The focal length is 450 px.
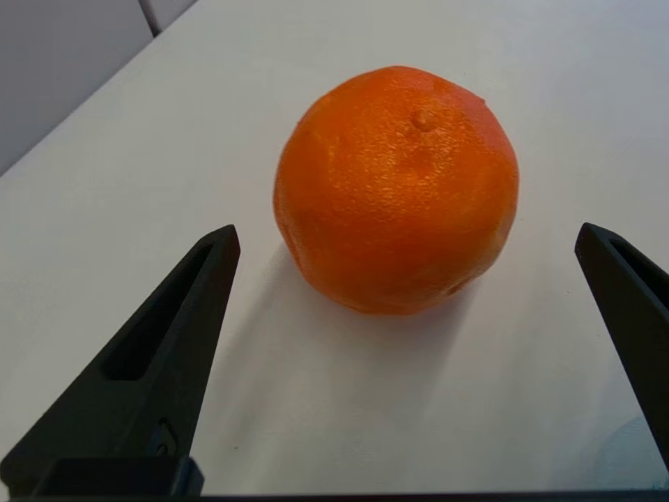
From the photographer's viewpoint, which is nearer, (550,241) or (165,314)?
(165,314)

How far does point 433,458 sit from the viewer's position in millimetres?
147

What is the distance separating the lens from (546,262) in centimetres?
17.6

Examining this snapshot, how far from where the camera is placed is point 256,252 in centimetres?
18.3

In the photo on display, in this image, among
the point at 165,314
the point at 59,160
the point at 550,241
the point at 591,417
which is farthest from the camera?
the point at 59,160

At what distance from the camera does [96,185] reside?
198mm

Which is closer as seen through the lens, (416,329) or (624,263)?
(624,263)

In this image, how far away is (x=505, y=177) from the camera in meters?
0.120

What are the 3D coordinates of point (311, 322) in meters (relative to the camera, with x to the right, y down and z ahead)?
(-0.008, 0.027, 0.169)

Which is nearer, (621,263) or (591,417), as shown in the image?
(621,263)

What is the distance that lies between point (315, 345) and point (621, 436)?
0.113 m

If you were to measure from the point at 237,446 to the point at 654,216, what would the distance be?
7.60 inches

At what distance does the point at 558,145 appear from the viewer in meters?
0.201

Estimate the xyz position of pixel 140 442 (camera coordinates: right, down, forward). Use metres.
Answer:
(-0.029, 0.029, 0.070)

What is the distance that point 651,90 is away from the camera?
0.216 meters

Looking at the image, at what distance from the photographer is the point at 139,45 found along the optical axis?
9.12 inches

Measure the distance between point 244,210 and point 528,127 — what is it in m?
0.137

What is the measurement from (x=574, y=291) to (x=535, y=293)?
0.64 inches

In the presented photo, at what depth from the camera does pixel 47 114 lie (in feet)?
0.676

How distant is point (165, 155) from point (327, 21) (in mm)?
112

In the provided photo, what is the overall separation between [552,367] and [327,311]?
0.086 meters

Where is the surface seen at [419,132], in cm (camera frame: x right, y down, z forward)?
(2.2, -3.0, 11.3)

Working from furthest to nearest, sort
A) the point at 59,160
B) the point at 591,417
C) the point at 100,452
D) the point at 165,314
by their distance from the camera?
1. the point at 59,160
2. the point at 591,417
3. the point at 165,314
4. the point at 100,452
